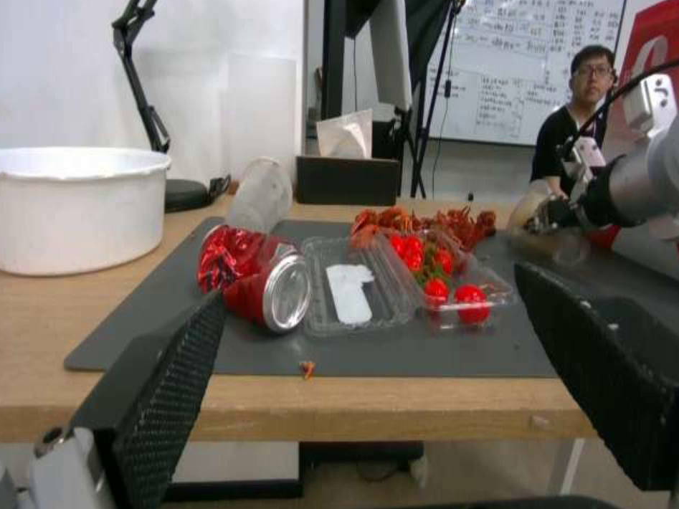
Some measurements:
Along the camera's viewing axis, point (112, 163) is 56 centimeters out.
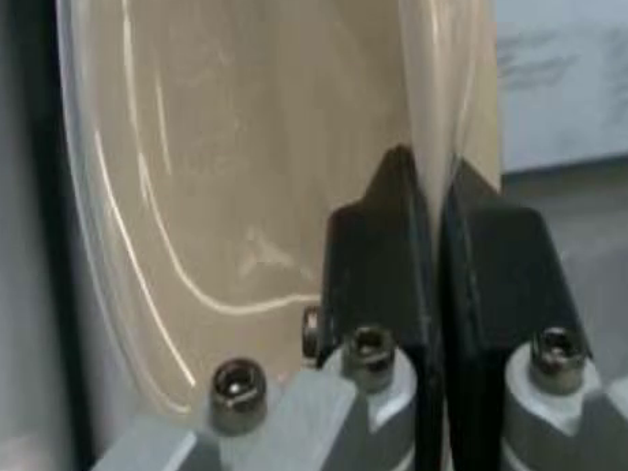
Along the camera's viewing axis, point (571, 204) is 255 centimeters out.
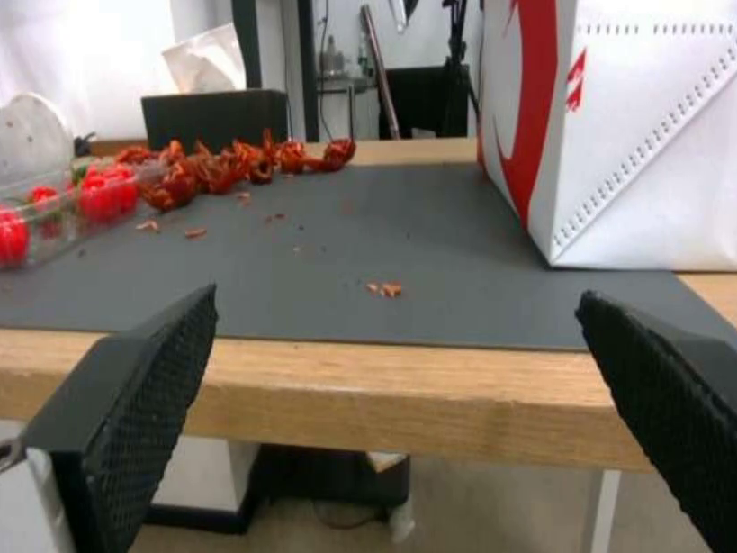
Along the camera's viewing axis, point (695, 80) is 22 centimeters out.
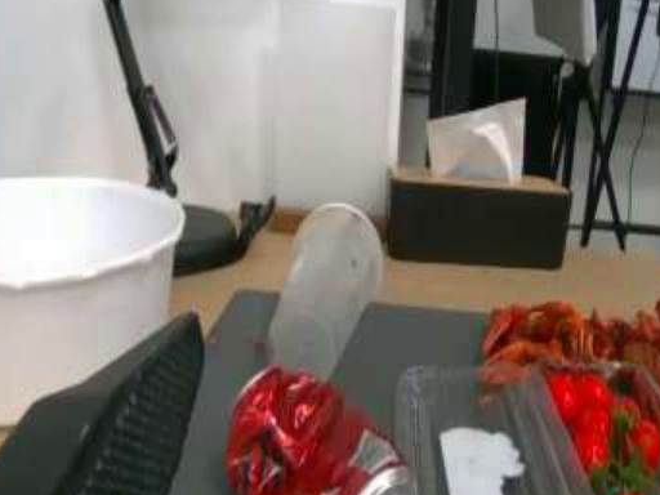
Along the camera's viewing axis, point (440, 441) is 46 centimeters out.
